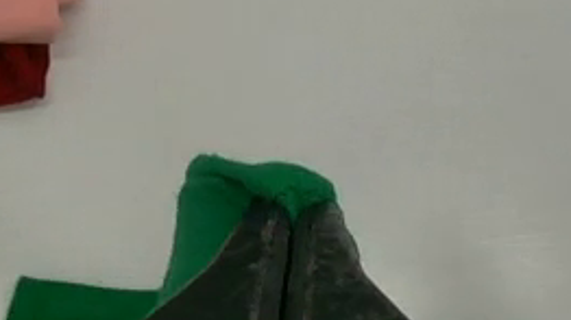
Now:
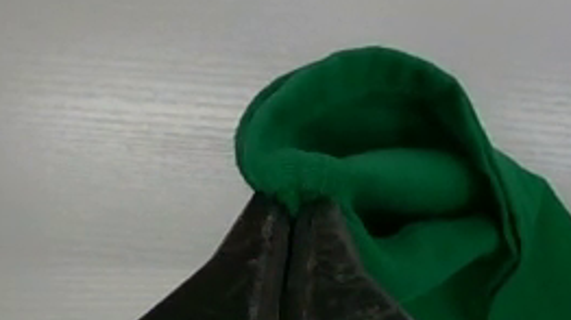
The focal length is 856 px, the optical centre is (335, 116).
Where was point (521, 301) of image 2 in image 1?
out of view
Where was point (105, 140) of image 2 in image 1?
out of view
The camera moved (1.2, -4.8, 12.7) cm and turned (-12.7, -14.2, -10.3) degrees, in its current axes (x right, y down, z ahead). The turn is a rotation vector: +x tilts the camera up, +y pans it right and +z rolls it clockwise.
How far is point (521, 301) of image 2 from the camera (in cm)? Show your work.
Match in image 1: out of view, so can't triangulate
Depth ~ 34.2 cm
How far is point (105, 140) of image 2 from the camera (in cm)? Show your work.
Match in image 1: out of view, so can't triangulate
Depth ~ 38.5 cm
